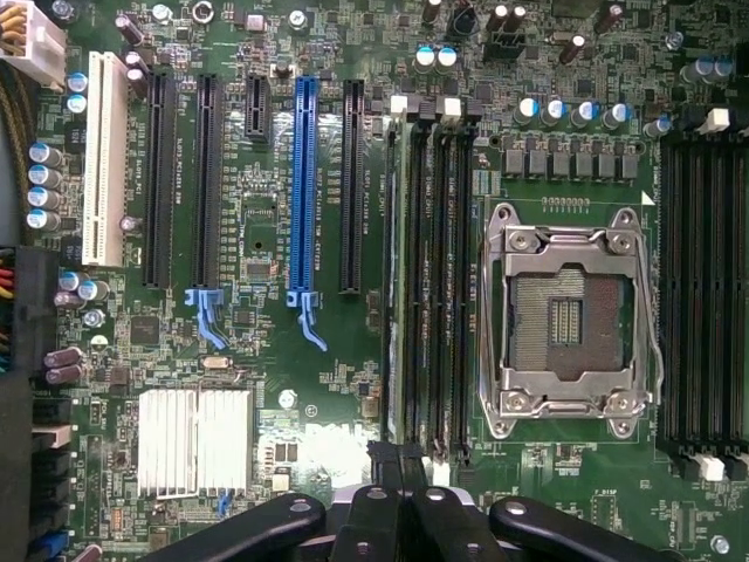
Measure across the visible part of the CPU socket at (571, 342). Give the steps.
Physical size: about 8.3 cm
Opposite edges: (571, 227), (571, 417)
Apparent size = 417 - 227 = 190 px
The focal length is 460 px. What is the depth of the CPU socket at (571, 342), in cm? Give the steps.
Distance = focal length * physical size / apparent size = 460 * 8.3 / 190 = 20.1 cm
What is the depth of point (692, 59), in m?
0.211
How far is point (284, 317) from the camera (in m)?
0.199
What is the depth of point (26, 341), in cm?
17.6
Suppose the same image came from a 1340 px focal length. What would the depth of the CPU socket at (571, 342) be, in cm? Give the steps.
Distance = focal length * physical size / apparent size = 1340 * 8.3 / 190 = 58.5 cm
